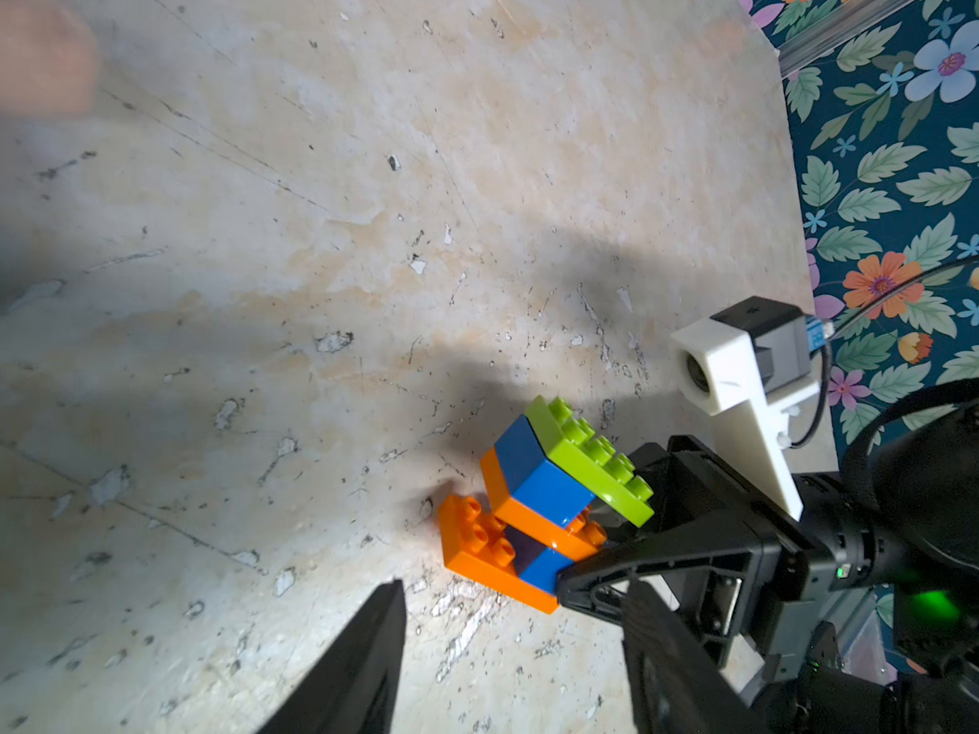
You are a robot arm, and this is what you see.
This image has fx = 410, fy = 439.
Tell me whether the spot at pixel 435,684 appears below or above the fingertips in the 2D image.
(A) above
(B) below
B
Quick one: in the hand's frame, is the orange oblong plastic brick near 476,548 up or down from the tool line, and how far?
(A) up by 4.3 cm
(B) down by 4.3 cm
B
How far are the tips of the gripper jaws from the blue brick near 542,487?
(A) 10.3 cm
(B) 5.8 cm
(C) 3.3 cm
B
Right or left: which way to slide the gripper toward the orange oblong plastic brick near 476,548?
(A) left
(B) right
A
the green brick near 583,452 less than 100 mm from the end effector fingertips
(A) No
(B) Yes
B
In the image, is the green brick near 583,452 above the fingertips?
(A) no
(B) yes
B
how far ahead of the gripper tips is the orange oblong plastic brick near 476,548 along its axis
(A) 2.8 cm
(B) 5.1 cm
B
